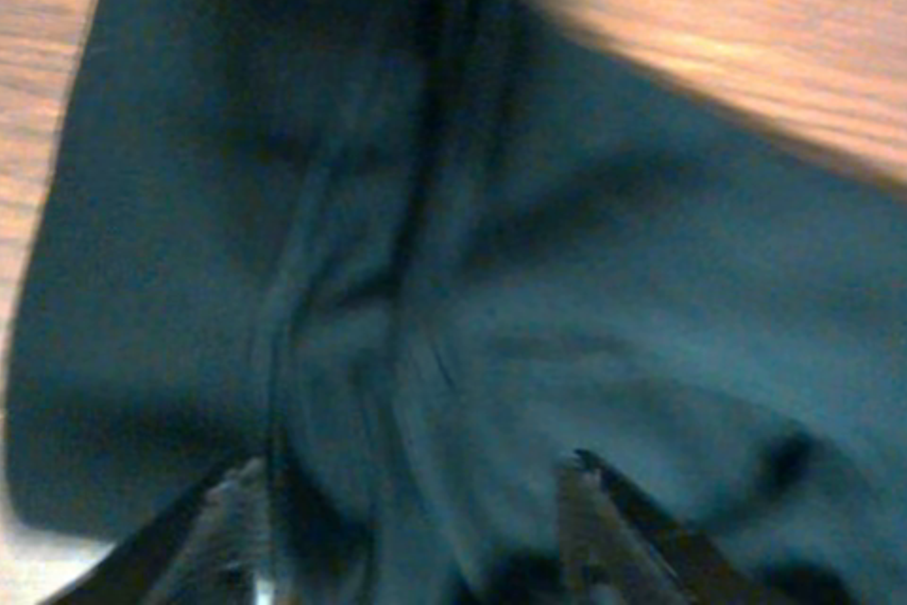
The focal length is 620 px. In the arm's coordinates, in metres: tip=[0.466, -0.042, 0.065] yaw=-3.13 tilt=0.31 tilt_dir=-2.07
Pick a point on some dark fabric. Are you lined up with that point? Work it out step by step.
Dark fabric: pixel (427, 261)
Where the gripper would land: (367, 339)
Error right in the picture ≈ 0.016 m
Error up in the picture ≈ 0.022 m
Picture right, in the arm's axes = (cos(yaw), sin(yaw)) = (cos(-3.13), sin(-3.13)) = (-1.000, -0.012)
Picture up, in the arm's axes = (-sin(yaw), cos(yaw)) = (0.012, -1.000)
Move = error right · picture right + error up · picture up = 0.016 · (-1.000, -0.012) + 0.022 · (0.012, -1.000) = (-0.016, -0.022) m
New position = tip + move = (0.466, -0.042) + (-0.016, -0.022) = (0.450, -0.064) m
Length of the move = √((-0.016)² + (-0.022)²) = 0.027 m
Lined up (within 0.02 m)? 0.027 ≥ 0.02, so no
